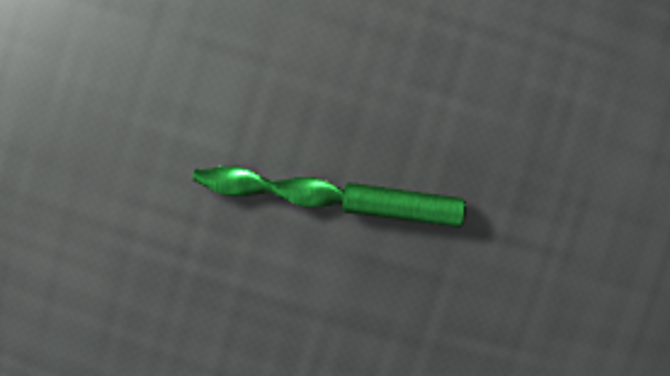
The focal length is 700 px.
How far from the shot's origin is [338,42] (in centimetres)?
16.6

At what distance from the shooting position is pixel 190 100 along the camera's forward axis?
0.546 feet

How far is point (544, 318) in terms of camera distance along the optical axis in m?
0.173

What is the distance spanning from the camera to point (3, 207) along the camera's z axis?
0.168m

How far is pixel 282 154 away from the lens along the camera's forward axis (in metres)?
0.168

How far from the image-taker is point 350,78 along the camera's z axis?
167 millimetres
